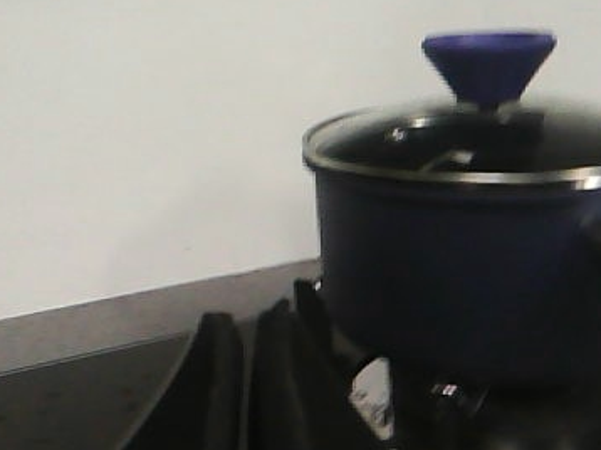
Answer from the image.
**The spot at [534, 326] — depth in mm?**
326

**Tell me how far into the scene the spot at [462, 361] sits, measured from the camera. In mm, please.**
339

**Depth of the spot at [405, 244] from the viewer in mm?**
331

**The spot at [316, 71] is how far from the camera in mm?**
619

